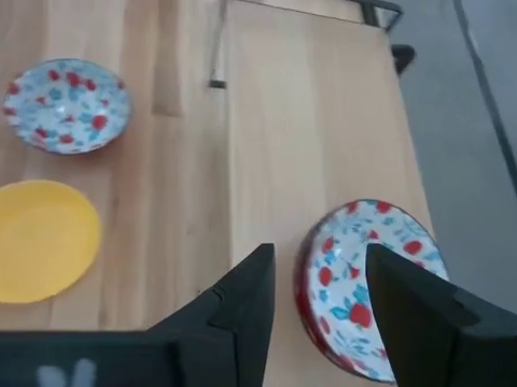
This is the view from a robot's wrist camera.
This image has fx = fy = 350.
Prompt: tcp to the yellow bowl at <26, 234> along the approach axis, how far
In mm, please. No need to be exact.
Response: Around 234 millimetres

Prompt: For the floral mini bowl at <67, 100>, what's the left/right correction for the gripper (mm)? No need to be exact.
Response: 273 millimetres to the left

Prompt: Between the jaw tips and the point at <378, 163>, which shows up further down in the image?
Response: The jaw tips

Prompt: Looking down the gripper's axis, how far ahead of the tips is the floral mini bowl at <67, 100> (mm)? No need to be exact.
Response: Around 333 millimetres

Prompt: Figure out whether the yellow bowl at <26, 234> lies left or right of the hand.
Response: Left

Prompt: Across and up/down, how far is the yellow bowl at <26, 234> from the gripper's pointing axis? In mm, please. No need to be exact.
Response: 287 millimetres to the left, 113 millimetres down

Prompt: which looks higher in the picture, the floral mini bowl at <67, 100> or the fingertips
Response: The floral mini bowl at <67, 100>

